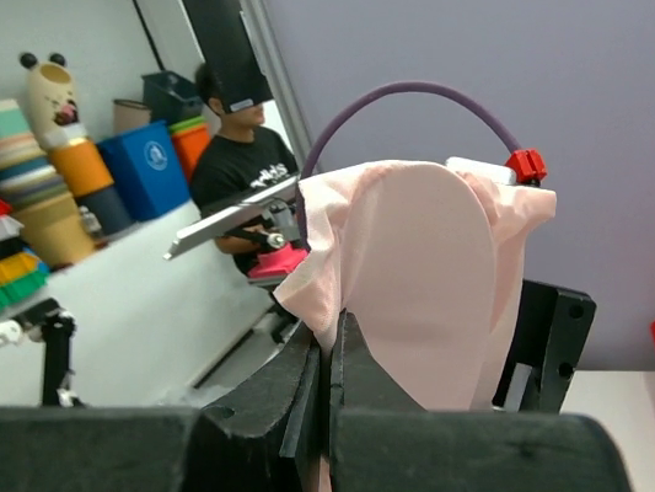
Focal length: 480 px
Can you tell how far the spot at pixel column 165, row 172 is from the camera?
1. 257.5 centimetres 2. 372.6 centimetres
1.
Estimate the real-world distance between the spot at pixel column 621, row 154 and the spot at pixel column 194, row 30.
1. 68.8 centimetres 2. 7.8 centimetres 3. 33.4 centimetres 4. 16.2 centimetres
1.
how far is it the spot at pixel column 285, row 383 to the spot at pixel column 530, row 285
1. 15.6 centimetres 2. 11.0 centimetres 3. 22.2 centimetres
3.
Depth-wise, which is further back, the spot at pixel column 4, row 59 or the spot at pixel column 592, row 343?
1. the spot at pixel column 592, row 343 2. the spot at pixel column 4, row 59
2.
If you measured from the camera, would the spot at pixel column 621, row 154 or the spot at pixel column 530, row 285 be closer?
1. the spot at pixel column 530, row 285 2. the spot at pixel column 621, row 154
1.
